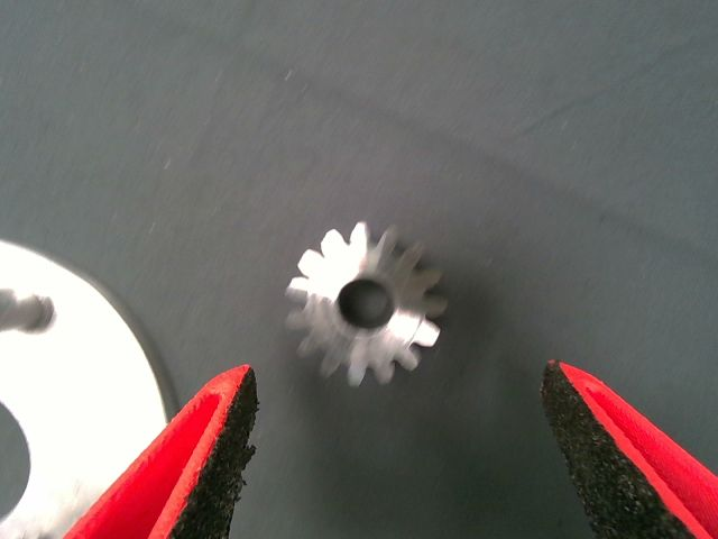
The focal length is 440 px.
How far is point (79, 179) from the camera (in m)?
0.136
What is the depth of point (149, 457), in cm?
6.8
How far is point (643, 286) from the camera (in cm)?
13.9
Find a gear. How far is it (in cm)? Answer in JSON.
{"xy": [362, 292], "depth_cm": 13.8}
